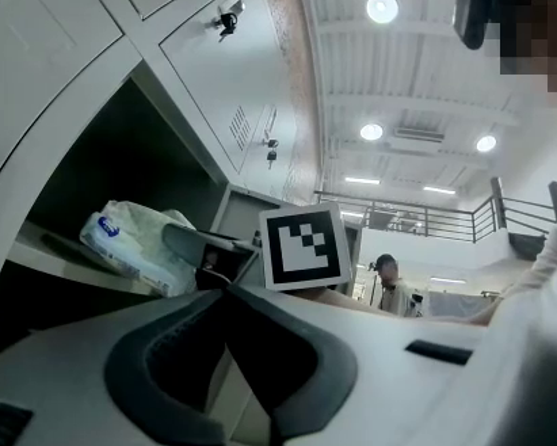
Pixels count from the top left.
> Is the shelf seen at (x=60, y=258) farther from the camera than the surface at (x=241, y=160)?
no
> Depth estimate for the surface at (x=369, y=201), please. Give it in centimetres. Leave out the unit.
539.2
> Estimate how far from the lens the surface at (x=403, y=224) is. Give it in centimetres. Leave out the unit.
517.1
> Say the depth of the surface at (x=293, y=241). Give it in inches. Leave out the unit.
6.5
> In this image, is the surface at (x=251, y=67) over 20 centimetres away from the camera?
yes
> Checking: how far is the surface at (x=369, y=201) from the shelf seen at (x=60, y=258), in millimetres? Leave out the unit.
5893
